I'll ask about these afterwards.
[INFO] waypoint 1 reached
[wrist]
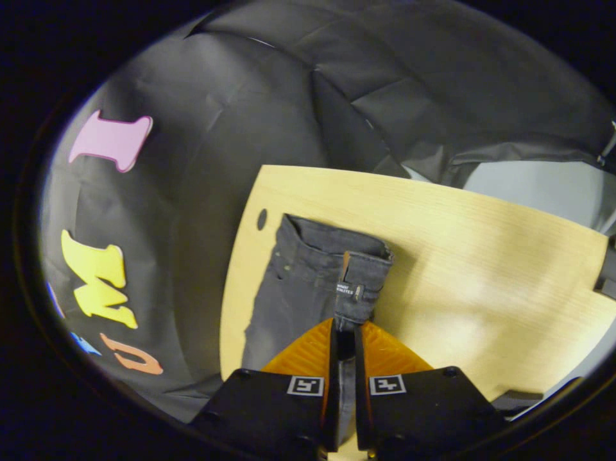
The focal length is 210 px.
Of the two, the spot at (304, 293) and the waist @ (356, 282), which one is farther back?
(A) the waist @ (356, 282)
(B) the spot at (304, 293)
B
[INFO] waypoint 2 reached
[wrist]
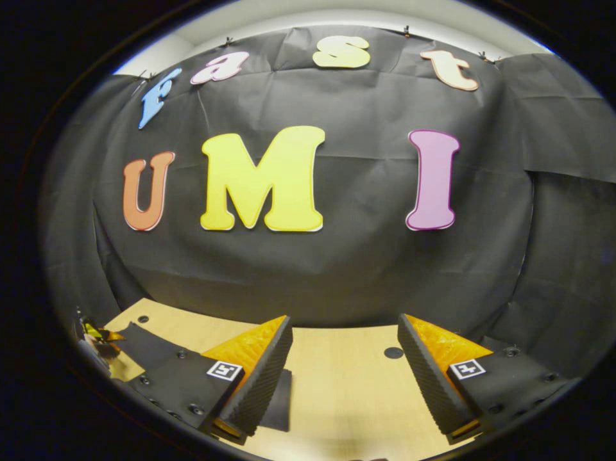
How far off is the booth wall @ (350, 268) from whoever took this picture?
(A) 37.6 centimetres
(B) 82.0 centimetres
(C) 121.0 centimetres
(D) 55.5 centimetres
D
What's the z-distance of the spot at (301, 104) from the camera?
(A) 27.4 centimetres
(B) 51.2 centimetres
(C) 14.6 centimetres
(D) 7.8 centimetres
B
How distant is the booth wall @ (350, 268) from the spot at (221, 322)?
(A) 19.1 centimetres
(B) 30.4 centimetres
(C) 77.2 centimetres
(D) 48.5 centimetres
D
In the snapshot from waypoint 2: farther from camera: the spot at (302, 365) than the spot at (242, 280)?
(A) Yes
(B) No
B
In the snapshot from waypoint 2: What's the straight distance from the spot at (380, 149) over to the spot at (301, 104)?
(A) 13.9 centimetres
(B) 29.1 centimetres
B
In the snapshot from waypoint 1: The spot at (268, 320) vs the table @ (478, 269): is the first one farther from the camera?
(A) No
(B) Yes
B
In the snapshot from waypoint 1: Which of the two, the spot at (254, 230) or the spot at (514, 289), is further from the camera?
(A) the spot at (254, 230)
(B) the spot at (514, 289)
A
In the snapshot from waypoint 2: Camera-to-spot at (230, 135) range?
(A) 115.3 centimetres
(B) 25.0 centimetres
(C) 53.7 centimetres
C
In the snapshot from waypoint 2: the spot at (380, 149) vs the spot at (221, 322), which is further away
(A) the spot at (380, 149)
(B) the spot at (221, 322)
B
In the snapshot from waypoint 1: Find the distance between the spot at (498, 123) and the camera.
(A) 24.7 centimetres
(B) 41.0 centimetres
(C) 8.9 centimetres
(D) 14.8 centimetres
B
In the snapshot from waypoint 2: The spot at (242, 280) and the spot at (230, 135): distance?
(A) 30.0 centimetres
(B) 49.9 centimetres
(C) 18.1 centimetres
B
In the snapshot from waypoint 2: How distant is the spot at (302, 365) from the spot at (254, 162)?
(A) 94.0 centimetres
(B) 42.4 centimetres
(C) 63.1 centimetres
C
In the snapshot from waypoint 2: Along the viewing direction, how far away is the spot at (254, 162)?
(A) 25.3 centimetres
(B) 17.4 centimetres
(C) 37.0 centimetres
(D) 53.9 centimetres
D
